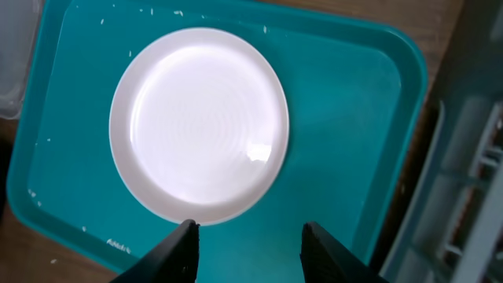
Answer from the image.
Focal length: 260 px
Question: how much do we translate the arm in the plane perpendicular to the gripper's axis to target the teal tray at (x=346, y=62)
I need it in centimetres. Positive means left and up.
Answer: -8.5, 4.1

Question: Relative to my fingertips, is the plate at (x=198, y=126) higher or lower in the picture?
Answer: Higher

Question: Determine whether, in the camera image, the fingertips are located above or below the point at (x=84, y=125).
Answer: Below

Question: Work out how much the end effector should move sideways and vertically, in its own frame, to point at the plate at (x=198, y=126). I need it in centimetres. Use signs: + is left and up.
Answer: 5.1, -2.1

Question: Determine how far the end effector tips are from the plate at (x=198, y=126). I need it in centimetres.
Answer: 17.2

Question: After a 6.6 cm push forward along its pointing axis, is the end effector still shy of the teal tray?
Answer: Yes

